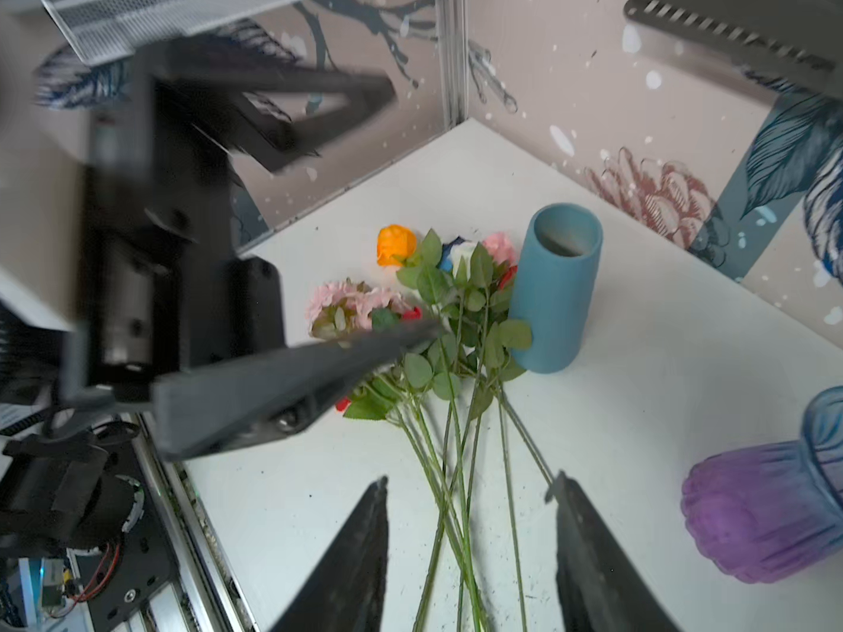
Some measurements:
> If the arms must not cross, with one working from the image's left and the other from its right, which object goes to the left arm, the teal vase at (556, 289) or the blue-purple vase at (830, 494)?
the teal vase
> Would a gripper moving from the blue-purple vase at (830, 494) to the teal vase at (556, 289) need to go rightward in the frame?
no
